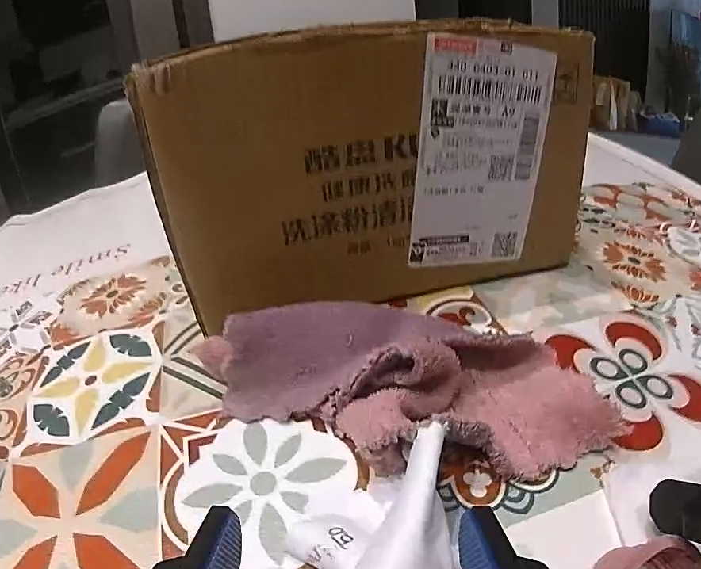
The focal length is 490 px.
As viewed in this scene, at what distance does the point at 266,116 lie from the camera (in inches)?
7.92

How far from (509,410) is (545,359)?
0.032 metres

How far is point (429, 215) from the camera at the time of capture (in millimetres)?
249

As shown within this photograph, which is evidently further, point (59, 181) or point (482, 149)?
point (59, 181)

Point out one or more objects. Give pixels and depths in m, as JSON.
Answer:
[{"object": "white sock", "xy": [404, 567], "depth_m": 0.115}, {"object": "cardboard box", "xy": [364, 163], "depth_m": 0.225}, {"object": "crumpled pink towel", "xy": [404, 385], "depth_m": 0.179}]

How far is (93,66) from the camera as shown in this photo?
2.919 m

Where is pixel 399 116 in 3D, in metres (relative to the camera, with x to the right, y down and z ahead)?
(0.022, -0.079, 0.217)

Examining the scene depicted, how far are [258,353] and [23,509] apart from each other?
13.4cm

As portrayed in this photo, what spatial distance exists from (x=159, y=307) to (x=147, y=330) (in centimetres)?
2.5

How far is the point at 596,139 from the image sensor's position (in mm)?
582

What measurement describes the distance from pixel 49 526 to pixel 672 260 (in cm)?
41.6

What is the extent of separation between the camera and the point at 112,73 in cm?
294.4

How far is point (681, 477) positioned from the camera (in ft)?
0.509

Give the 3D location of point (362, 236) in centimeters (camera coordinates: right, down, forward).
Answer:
(0.6, -2.4, 24.5)

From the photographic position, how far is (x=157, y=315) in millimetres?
291

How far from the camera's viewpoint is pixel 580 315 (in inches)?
9.97

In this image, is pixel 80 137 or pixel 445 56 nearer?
pixel 445 56
